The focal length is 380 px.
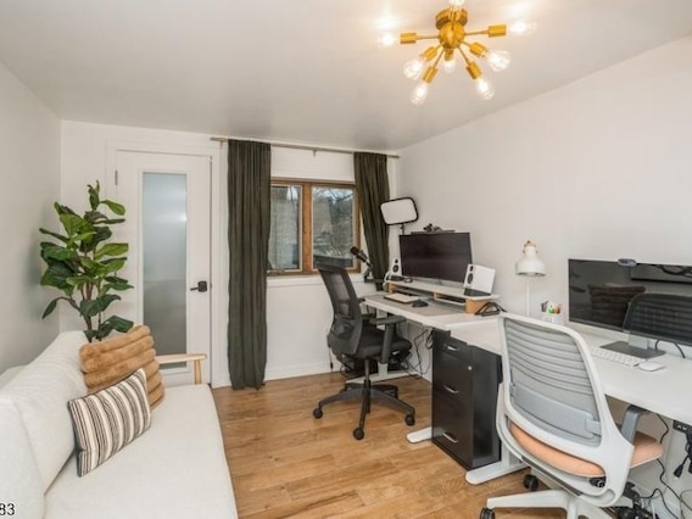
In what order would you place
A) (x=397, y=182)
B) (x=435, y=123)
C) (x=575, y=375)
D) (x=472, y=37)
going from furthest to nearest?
(x=397, y=182) > (x=435, y=123) > (x=472, y=37) > (x=575, y=375)

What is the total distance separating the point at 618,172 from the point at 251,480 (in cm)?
270

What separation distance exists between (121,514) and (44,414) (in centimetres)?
48

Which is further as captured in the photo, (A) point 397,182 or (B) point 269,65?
(A) point 397,182

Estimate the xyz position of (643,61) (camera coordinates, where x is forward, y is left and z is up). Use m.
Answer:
(1.99, -1.55, 1.03)

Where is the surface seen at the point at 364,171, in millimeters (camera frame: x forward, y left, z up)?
(4000, -198, 935)

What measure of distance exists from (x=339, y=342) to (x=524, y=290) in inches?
55.1

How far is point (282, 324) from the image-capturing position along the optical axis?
377 cm

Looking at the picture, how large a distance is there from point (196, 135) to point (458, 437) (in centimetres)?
322

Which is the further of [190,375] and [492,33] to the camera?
[190,375]

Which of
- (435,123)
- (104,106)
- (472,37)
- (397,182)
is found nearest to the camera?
(472,37)

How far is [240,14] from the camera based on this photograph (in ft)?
5.28

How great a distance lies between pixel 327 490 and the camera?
208 cm

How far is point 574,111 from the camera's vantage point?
7.64ft

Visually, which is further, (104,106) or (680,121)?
(104,106)

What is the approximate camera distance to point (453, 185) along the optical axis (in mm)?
3397

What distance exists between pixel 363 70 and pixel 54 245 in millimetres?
2310

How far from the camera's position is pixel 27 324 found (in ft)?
7.79

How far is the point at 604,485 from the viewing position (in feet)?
4.61

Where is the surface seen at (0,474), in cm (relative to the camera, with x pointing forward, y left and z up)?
(106, 98, -61)

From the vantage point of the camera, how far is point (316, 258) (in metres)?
3.95

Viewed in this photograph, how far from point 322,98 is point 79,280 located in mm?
2065

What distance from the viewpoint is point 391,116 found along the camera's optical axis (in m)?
2.98
